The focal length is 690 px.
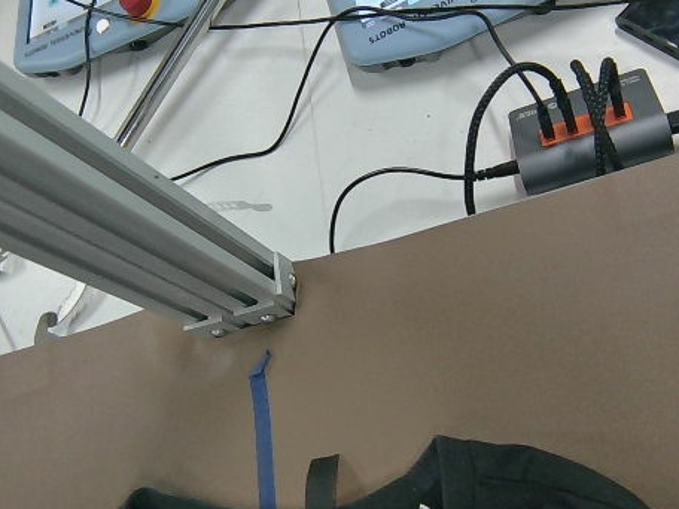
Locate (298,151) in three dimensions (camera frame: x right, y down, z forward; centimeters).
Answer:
(-3.4, -8.6, 57.6)

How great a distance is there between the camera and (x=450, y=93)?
1.746 feet

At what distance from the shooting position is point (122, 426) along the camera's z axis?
42.3cm

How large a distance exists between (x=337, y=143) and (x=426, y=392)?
0.879ft

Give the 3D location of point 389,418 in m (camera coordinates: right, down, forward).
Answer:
(0.026, 0.086, 0.356)

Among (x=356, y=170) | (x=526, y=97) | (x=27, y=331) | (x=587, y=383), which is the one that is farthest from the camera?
(x=27, y=331)

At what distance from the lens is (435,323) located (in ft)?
1.19

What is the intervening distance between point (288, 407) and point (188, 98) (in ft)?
1.22

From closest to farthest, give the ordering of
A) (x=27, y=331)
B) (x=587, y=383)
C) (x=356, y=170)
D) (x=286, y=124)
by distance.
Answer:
1. (x=587, y=383)
2. (x=356, y=170)
3. (x=286, y=124)
4. (x=27, y=331)

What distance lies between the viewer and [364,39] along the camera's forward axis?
546 mm

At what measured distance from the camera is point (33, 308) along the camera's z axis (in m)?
0.64

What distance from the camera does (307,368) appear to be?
0.38 metres

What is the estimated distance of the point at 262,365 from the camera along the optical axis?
1.288ft

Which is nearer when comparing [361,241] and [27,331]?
[361,241]

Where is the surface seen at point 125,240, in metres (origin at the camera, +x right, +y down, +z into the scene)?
(-0.091, -0.006, 0.295)

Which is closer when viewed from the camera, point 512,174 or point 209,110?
point 512,174

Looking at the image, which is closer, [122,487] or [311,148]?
[122,487]

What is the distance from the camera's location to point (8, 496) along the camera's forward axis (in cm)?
44.2

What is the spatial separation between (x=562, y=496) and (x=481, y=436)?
0.157ft

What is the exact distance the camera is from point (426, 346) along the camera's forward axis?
36.0 centimetres

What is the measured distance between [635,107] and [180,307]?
306 millimetres

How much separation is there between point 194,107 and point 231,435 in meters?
0.36

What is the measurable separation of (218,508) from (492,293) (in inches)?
7.40
